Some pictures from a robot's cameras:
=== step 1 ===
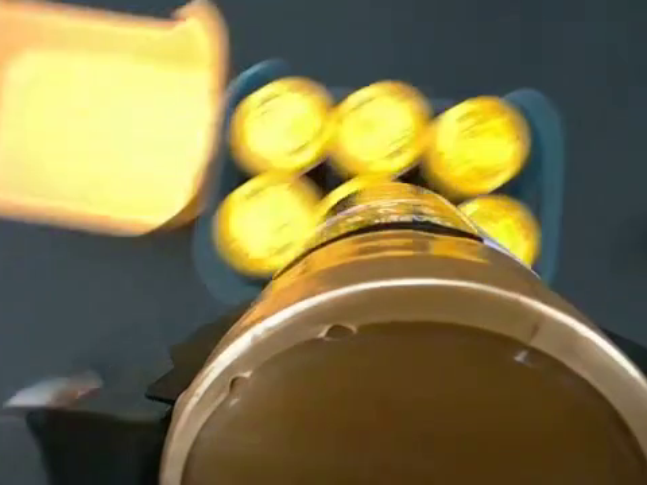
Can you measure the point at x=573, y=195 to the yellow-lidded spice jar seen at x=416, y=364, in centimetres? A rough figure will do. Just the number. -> 34
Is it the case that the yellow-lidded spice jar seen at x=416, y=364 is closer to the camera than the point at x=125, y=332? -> Yes
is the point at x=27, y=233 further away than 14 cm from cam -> Yes
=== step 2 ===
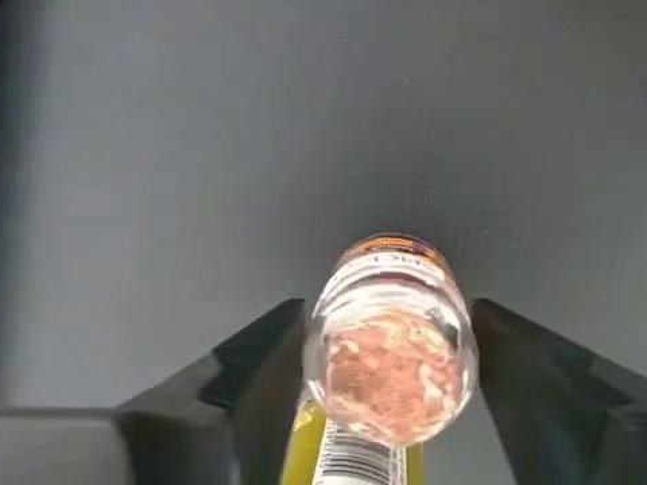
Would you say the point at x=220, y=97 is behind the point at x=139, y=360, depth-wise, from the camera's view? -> No
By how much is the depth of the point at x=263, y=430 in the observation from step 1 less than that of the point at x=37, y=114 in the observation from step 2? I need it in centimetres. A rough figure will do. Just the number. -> 9
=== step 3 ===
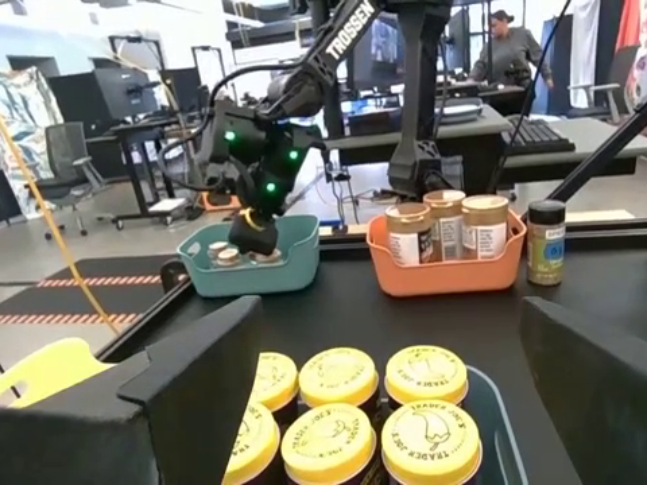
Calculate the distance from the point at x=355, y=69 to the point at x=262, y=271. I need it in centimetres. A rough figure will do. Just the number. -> 57
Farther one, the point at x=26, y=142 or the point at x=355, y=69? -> point at x=26, y=142
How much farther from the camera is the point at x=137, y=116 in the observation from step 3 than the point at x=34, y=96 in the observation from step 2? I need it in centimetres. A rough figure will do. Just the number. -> 406
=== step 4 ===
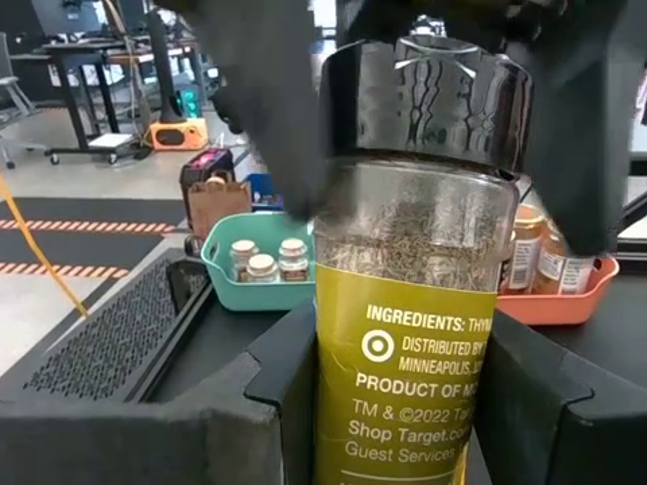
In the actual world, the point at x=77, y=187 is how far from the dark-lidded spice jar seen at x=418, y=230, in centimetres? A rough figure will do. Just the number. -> 383
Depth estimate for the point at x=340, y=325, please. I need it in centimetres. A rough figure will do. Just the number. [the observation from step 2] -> 9
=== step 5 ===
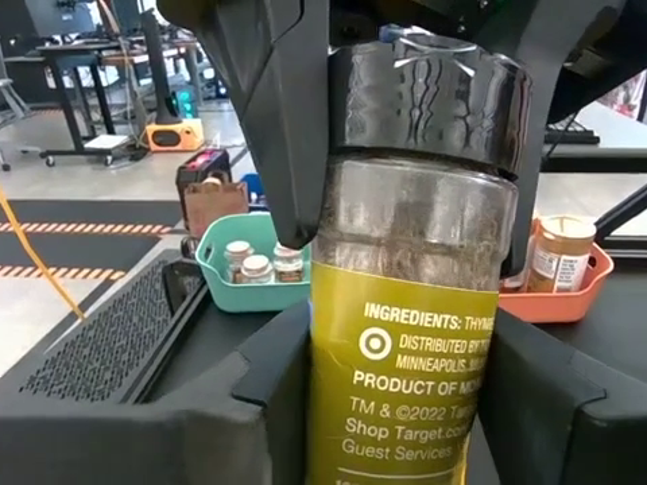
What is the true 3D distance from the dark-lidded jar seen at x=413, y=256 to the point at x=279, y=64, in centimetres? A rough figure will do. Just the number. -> 4
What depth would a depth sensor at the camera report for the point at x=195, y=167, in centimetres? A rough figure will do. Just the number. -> 251
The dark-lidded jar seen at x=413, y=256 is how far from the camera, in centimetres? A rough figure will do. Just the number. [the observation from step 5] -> 8
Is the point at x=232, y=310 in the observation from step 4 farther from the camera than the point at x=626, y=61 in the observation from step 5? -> Yes
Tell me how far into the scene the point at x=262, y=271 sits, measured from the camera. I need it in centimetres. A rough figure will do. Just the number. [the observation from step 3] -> 61
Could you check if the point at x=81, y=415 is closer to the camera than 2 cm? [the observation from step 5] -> No
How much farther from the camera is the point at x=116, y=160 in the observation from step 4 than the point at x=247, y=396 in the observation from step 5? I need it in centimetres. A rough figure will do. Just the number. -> 389
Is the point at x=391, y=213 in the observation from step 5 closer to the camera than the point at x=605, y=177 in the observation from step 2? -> Yes
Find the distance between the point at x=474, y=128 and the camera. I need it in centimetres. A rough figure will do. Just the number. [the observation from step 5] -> 7
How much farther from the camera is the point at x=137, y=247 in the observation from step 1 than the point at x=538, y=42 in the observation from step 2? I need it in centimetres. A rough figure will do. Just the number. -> 23
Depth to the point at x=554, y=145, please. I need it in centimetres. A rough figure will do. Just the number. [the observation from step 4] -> 11
